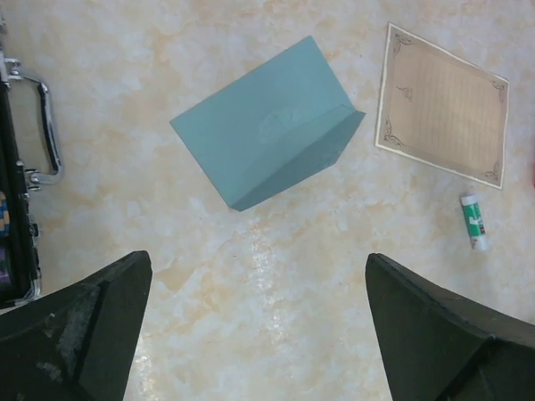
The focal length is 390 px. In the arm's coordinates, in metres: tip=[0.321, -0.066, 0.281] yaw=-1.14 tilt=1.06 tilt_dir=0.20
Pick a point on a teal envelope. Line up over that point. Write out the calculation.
Teal envelope: at (268, 131)
Spot straight below the gripper: (157, 266)
Gap right in the image ≈ 0.121 m
Gap up in the image ≈ 0.158 m
Image right, in the arm's axes = (cos(yaw), sin(yaw)) = (cos(-1.14), sin(-1.14)) = (0.418, -0.909)
Image up, in the arm's axes = (-sin(yaw), cos(yaw)) = (0.909, 0.418)
Move = gap right × image right + gap up × image up = 0.121 × (0.418, -0.909) + 0.158 × (0.909, 0.418) = (0.194, -0.044) m
Target = tip + move = (0.321, -0.066) + (0.194, -0.044) = (0.515, -0.110) m
Length of the move = √(0.194² + (-0.044)²) = 0.199 m
Already lined up (within 0.02 m)? 0.199 ≥ 0.02, so no
